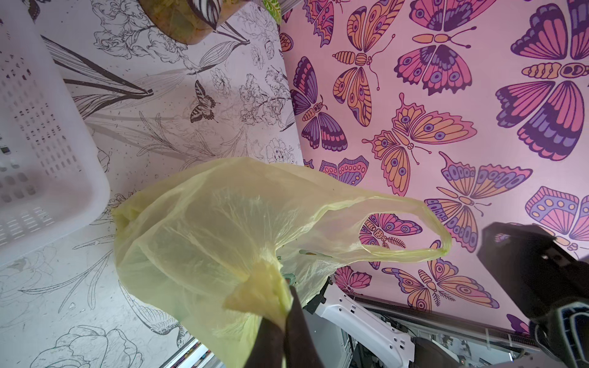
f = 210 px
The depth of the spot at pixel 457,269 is 57.2 centimeters.
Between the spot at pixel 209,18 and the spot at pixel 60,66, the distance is 22.4 centimeters.
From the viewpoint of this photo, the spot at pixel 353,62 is 62.0 centimeters away.
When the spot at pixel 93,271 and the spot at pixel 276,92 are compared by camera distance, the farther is the spot at pixel 276,92.
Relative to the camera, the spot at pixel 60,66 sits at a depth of 28.3 centimeters.
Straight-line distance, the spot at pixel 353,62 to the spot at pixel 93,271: 73.3 centimeters.
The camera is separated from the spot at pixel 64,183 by 23.8 centimeters.
